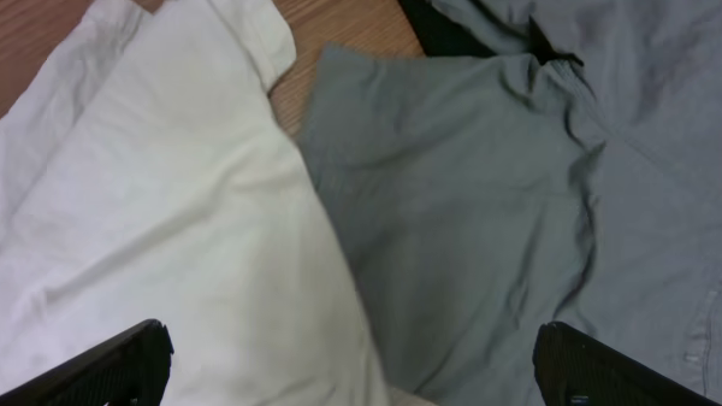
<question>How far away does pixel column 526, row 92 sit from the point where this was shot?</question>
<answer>~13.9 inches.</answer>
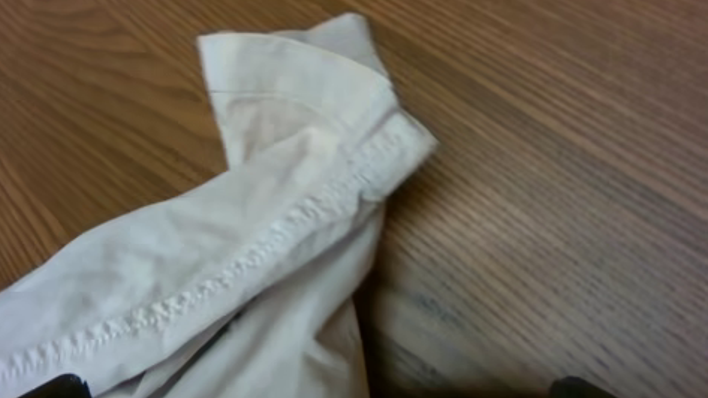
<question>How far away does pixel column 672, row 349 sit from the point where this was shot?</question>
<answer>~7.8 inches.</answer>
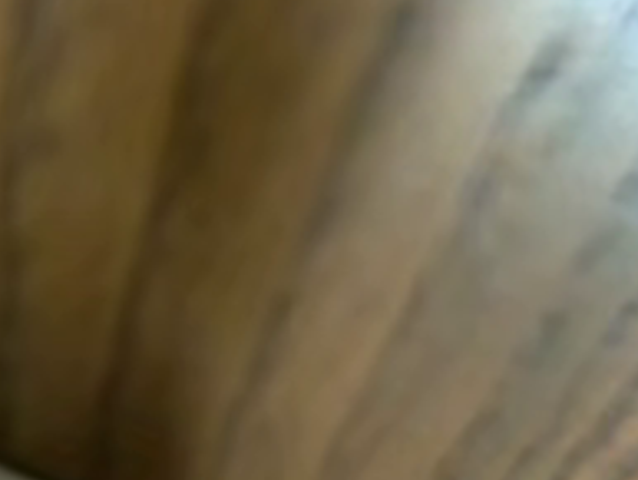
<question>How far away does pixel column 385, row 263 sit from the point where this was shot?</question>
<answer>~2.7 inches.</answer>
